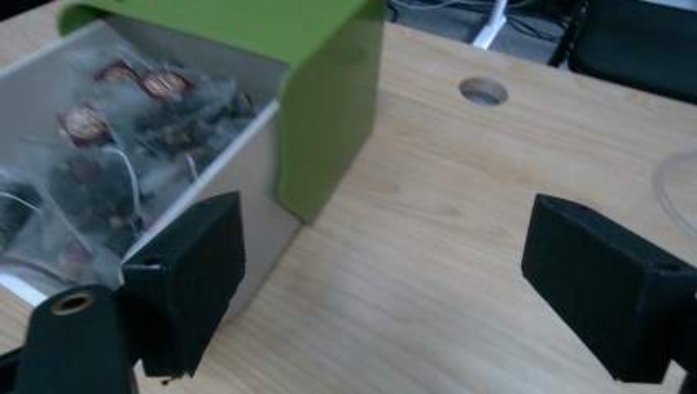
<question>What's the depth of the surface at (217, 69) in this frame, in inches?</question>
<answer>8.3 in</answer>
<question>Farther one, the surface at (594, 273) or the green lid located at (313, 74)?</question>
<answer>the green lid located at (313, 74)</answer>
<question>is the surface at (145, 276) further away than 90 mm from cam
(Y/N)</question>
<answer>N</answer>
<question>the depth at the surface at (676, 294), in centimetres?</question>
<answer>6.0 cm</answer>
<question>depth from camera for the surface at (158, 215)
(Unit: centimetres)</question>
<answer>15.7 cm</answer>
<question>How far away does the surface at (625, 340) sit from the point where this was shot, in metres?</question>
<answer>0.065 m</answer>
